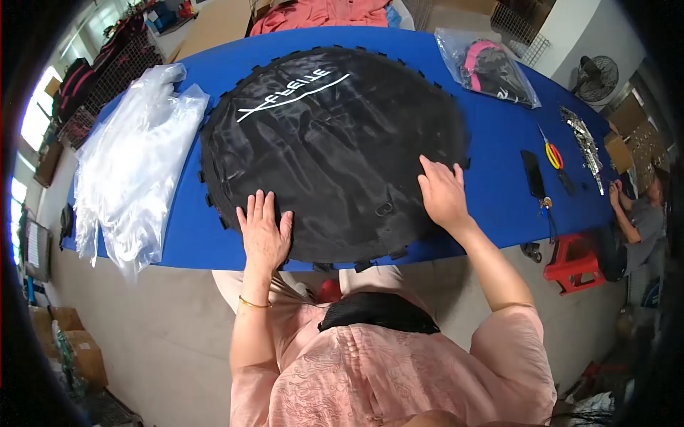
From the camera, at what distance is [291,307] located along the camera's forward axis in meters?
0.51

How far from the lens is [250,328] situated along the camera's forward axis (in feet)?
1.06

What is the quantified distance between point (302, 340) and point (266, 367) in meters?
0.14

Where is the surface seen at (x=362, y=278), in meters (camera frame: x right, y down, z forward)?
(0.034, 0.185, 0.587)

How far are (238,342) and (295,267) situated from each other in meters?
0.19

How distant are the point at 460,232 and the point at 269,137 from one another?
19.79 inches

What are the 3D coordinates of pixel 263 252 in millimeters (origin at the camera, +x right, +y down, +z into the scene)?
(-155, 72, 369)

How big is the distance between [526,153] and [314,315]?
80.6 centimetres

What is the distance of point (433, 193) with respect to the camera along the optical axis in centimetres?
41.4

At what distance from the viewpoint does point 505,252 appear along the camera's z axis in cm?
116.1

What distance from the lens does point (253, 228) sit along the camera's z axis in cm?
40.2

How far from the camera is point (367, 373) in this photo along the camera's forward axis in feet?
0.72

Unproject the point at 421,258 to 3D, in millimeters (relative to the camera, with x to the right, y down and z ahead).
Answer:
(144, 95, 424)

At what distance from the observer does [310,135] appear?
52.6 cm

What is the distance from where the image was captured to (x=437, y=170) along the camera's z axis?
44.3 centimetres

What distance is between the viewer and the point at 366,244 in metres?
0.44
